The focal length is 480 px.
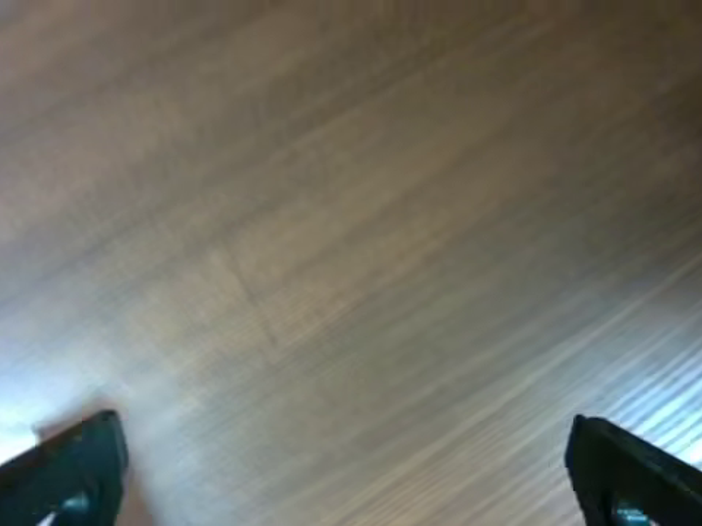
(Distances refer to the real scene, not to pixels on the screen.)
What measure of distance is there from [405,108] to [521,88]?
10.0cm

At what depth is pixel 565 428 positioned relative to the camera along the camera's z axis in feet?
1.148

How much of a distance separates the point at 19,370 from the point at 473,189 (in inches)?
15.28

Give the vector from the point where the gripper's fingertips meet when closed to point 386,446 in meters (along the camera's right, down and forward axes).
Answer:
(0.025, 0.102, 0.258)

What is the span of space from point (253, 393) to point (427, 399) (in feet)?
0.434

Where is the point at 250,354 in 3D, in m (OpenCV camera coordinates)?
(-0.077, 0.071, 0.369)

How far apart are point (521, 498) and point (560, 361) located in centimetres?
10.5

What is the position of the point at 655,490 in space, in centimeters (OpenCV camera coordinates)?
(4.5, 3.4, 6.9)

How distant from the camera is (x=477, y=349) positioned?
362mm

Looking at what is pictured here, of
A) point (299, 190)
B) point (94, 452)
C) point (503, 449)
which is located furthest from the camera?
point (299, 190)

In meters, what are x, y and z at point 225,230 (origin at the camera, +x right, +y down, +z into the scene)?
(-0.101, -0.027, 0.387)

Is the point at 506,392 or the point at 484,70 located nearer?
the point at 506,392

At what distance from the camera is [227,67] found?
412 millimetres

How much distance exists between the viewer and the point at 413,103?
400mm

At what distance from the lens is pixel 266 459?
0.355 m

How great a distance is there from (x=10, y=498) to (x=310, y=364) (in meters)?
0.306

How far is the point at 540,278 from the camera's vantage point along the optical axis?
0.370m

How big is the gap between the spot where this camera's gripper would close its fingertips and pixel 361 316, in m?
0.275

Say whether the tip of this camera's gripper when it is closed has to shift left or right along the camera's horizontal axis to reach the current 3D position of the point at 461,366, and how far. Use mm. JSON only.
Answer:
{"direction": "right", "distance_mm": 83}

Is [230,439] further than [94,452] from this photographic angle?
Yes

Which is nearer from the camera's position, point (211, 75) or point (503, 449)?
point (503, 449)

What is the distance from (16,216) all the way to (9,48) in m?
0.158

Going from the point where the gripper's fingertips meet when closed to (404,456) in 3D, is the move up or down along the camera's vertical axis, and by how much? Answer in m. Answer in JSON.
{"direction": "down", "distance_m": 0.109}

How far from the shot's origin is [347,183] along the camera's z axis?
1.278 ft

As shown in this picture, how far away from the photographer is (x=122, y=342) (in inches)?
14.74

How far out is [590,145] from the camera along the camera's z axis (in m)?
0.387

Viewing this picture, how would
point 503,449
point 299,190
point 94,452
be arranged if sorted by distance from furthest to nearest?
point 299,190 > point 503,449 > point 94,452
